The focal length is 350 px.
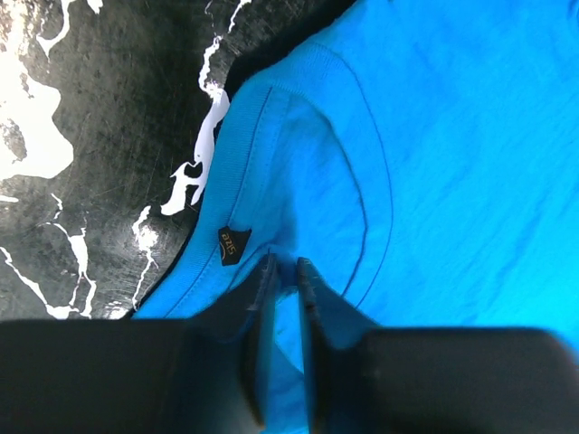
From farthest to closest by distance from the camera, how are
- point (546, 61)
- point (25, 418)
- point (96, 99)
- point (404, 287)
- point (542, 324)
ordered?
1. point (542, 324)
2. point (404, 287)
3. point (546, 61)
4. point (96, 99)
5. point (25, 418)

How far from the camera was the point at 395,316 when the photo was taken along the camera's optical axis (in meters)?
0.232

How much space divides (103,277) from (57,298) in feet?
0.063

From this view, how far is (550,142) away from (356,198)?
128 mm

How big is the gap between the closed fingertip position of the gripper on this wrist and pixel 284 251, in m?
0.014

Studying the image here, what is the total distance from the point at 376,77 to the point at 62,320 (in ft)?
0.430

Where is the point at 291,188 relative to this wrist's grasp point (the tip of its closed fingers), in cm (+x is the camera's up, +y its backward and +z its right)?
(3.3, 0.0, 0.2)

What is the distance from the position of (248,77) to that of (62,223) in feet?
0.275

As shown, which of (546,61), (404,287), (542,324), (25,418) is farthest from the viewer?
(542,324)

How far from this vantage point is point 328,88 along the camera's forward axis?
121 mm

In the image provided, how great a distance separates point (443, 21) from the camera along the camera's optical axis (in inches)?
5.32

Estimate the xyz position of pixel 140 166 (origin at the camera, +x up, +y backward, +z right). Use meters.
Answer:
(0.019, -0.124, -0.053)

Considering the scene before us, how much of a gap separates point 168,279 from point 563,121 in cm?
22.5

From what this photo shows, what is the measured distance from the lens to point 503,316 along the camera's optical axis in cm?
29.6

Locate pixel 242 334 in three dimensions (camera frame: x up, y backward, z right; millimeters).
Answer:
(-22, -68, -9)

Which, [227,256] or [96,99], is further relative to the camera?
[227,256]

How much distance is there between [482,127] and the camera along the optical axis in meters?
0.175

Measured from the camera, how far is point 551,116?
0.190 metres

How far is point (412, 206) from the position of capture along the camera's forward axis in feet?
0.604

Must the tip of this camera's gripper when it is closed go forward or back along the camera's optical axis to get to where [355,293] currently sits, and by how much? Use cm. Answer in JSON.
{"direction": "forward", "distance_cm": 5.4}

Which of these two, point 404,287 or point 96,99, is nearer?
point 96,99

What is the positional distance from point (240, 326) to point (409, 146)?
0.123 metres

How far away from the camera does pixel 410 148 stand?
16.3 cm

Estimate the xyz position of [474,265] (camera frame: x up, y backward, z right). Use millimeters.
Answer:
(-30, -237, 124)

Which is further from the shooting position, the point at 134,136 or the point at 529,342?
the point at 134,136

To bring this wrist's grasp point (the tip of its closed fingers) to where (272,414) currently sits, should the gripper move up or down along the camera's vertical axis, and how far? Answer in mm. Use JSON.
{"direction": "down", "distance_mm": 102}

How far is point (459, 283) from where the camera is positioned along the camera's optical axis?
0.241m
